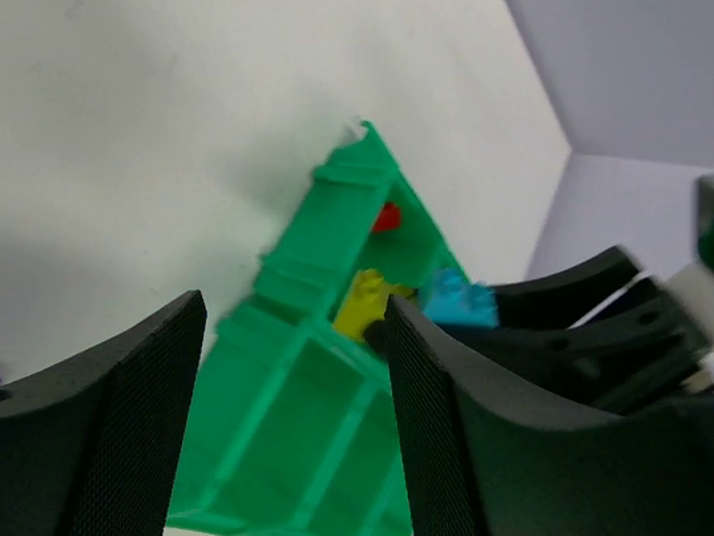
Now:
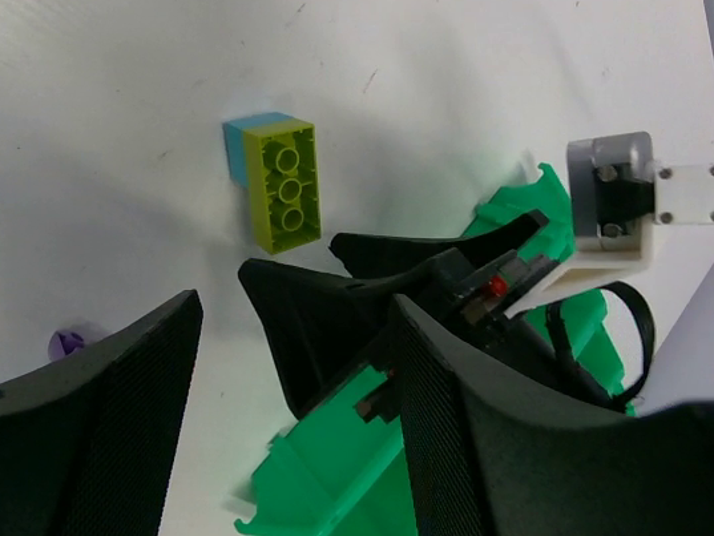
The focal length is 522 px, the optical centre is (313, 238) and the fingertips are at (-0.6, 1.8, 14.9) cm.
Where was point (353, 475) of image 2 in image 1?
[227, 436]
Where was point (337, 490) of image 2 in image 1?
[215, 455]
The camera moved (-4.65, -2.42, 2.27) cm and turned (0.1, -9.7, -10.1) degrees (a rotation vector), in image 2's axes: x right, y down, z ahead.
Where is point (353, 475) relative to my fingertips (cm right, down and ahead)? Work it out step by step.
Same point in image 1: (227, 436)
Lens distortion: small
Corrected for the turn = (227, 436) rotated by (-0.1, 9.7, 10.1) degrees = (283, 423)
Disparity in x = 283 - 353 = -70 px
Pixels from centre = 283 - 313 = -30 px
Depth = (focal length * move right - pixels from centre * move ahead) / disparity = (522 * (-4.65) - (-30) * 2.27) / (-70) = (-2427.3 - (-68.1)) / (-70) = -2359.2 / (-70) = 33.7 cm
Right of the camera = (x - centre x) * depth / focal length = (353 - 313) * 33.7 / 522 = 2.6 cm
Down from the camera = (y - centre y) * depth / focal length = (475 - 238) * 33.7 / 522 = 15.3 cm
Offset = (right, down, depth) - fingertips = (2.6, 15.3, 33.7) - (-0.6, 1.8, 14.9) = (3.2, 13.5, 18.8) cm
Between the fingers? no
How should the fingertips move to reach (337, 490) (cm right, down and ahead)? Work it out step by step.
Same point in image 1: (215, 455)
Lens distortion: small
Corrected for the turn = (215, 455) rotated by (-0.1, 9.7, 10.1) degrees = (268, 439)
Disparity in x = 268 - 337 = -69 px
Pixels from centre = 268 - 313 = -45 px
Depth = (focal length * move right - pixels from centre * move ahead) / disparity = (522 * (-4.65) - (-45) * 2.27) / (-69) = (-2427.3 - (-102.15)) / (-69) = -2325.15 / (-69) = 33.7 cm
Right of the camera = (x - centre x) * depth / focal length = (337 - 313) * 33.7 / 522 = 1.5 cm
Down from the camera = (y - centre y) * depth / focal length = (490 - 238) * 33.7 / 522 = 16.3 cm
Offset = (right, down, depth) - fingertips = (1.5, 16.3, 33.7) - (-0.6, 1.8, 14.9) = (2.1, 14.5, 18.8) cm
Between the fingers? no
